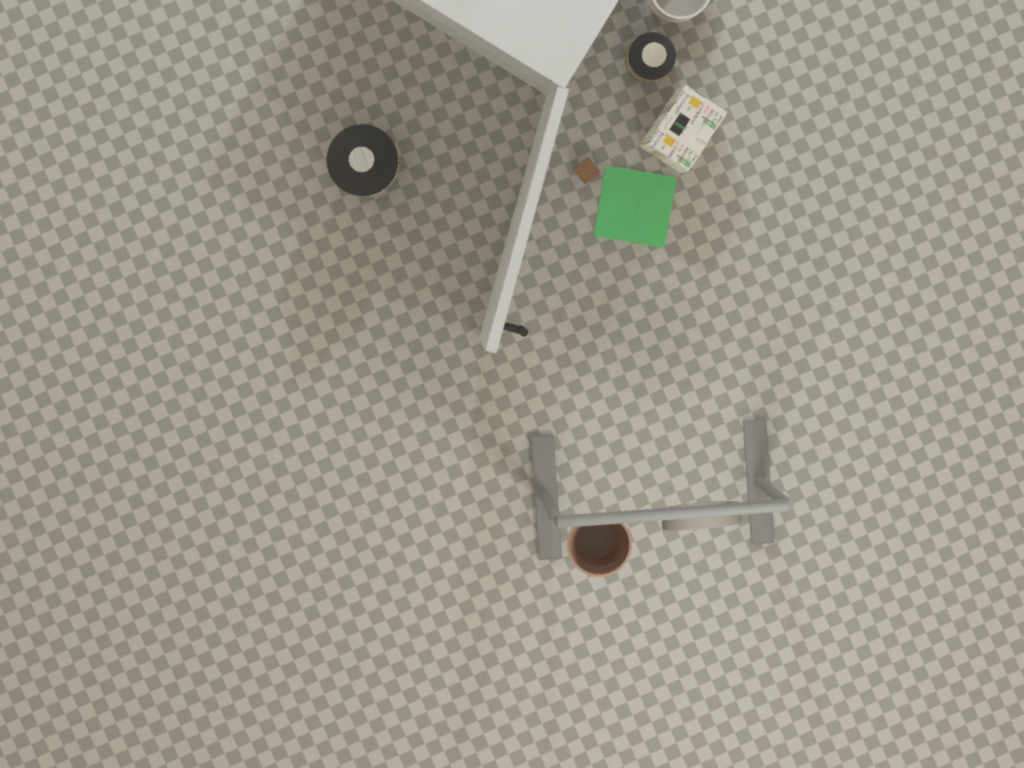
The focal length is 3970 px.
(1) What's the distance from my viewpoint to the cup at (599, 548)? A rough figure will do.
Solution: ~4.8 meters
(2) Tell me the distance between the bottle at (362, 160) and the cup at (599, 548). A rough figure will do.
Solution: ~0.5 meters
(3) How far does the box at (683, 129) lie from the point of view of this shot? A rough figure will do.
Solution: ~4.9 meters
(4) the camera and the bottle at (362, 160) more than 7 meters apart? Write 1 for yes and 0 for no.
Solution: 0
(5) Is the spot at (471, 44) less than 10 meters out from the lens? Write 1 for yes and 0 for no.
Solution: 1
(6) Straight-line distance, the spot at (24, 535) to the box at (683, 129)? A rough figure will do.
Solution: ~1.0 meters
